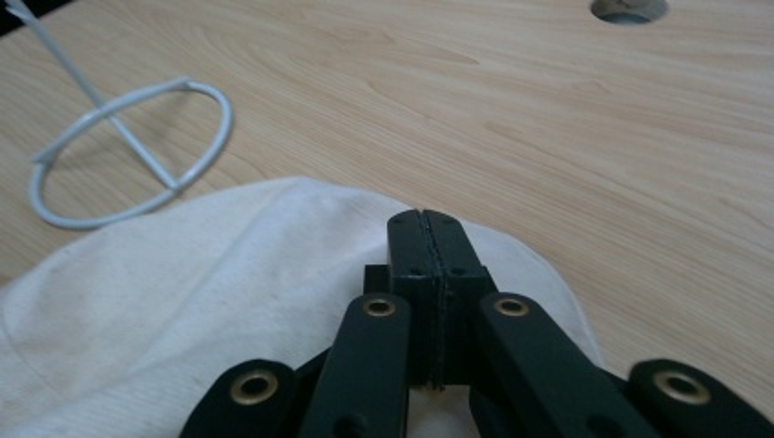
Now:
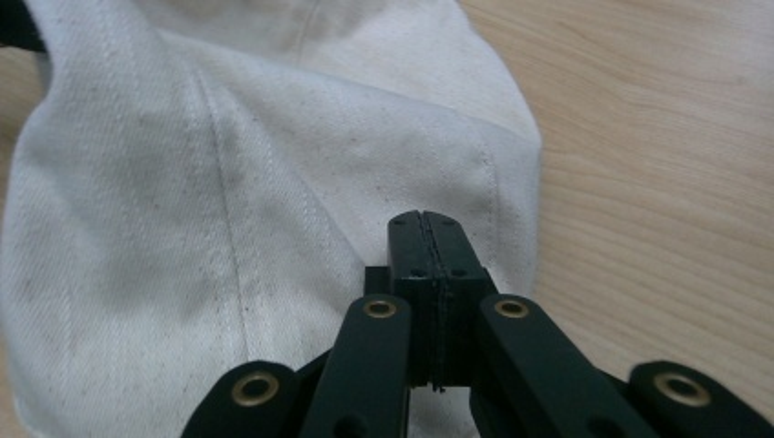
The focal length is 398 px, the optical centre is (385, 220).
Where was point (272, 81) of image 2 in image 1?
hidden
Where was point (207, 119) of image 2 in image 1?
hidden
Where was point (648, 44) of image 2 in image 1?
out of view
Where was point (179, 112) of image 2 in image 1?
hidden
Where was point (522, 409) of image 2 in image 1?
on the gripper
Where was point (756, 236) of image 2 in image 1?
out of view
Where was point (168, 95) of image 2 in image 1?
hidden
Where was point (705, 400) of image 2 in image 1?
on the gripper
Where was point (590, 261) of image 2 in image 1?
out of view
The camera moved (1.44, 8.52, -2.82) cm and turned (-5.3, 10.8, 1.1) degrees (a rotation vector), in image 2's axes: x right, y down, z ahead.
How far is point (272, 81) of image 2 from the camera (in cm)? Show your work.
Match in image 1: hidden, so can't triangulate
Depth ≈ 16.8 cm
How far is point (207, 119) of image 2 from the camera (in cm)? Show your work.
Match in image 1: hidden, so can't triangulate
Depth ≈ 13.3 cm
